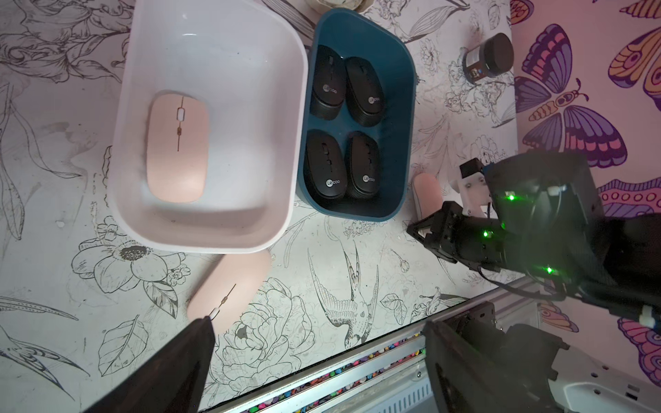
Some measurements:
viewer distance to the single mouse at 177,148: 9.9 inches
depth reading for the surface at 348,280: 14.2 inches
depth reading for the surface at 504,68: 17.7 inches
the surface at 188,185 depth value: 10.2 inches
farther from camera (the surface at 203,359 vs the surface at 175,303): the surface at 175,303
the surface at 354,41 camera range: 13.0 inches
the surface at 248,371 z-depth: 11.7 inches
